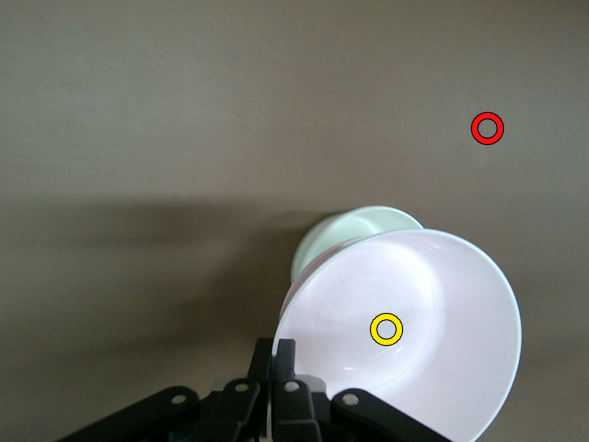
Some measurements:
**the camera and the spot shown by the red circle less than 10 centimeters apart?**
No.

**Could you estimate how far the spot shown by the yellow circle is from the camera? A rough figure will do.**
20 centimeters.

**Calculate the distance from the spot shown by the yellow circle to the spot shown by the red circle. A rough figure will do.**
23 centimeters.

